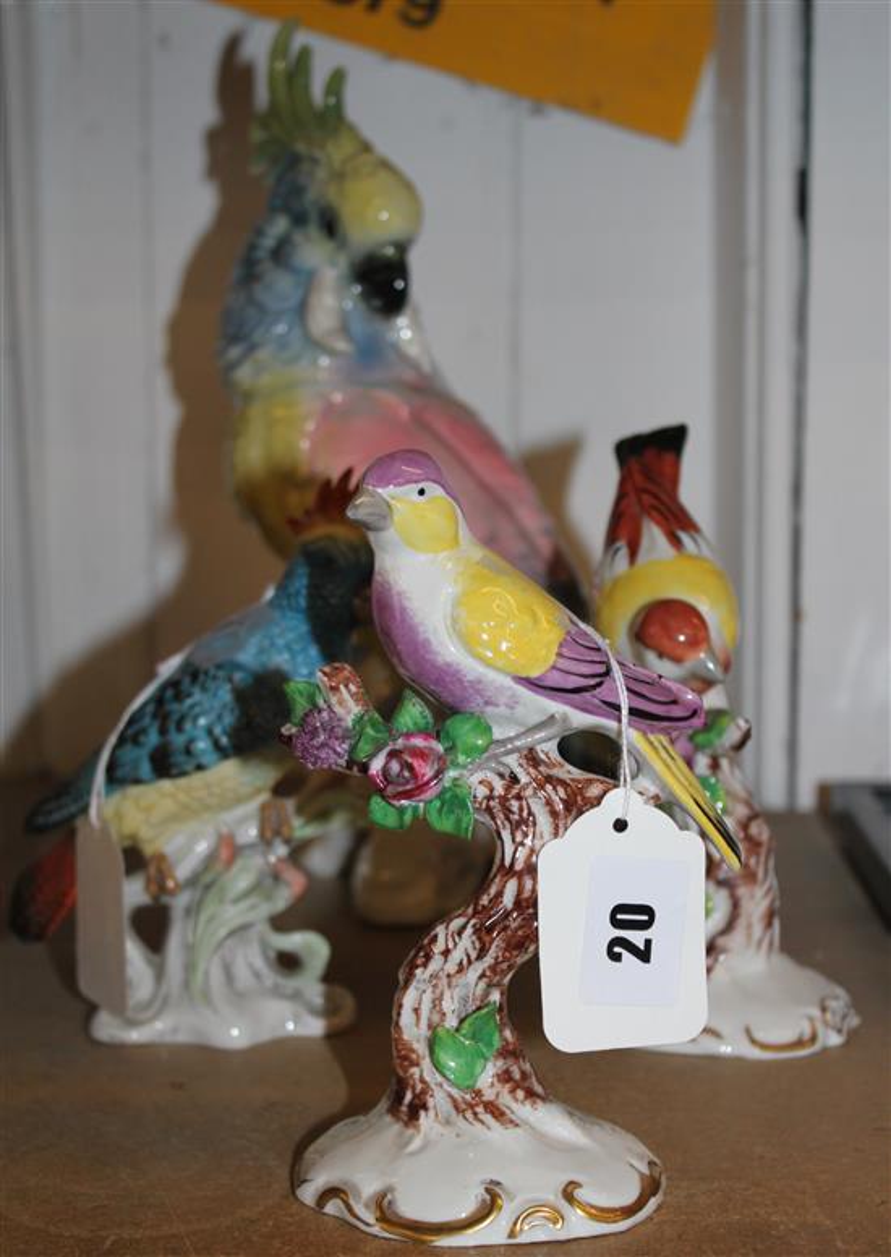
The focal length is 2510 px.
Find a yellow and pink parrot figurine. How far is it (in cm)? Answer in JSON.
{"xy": [347, 336], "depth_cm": 64.6}
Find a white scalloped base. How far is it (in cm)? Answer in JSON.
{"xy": [483, 1180], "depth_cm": 46.0}
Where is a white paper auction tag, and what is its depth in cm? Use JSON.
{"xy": [622, 930], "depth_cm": 45.2}
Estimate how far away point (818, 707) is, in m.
0.775
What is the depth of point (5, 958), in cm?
62.7
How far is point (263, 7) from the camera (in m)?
0.774
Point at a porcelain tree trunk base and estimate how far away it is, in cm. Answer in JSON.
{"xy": [480, 1071], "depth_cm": 46.7}
